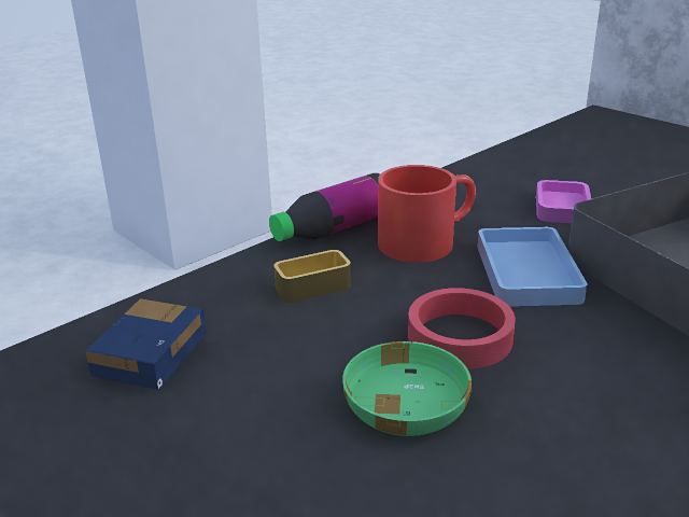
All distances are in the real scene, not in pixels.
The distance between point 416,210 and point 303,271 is 0.131 meters.
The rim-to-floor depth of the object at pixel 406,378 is 0.018 meters.
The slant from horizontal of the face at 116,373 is 90 deg.
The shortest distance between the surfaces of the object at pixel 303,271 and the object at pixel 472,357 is 0.087 meters.
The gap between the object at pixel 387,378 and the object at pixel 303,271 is 0.127 meters.
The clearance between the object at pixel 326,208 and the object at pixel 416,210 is 0.020 meters.
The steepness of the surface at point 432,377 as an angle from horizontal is 0 deg.
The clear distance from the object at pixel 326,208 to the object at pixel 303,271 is 0.059 meters.
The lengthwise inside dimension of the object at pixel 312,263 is 0.065 meters.
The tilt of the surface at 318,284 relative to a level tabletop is 90 deg.
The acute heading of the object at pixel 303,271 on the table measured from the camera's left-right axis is 23 deg.
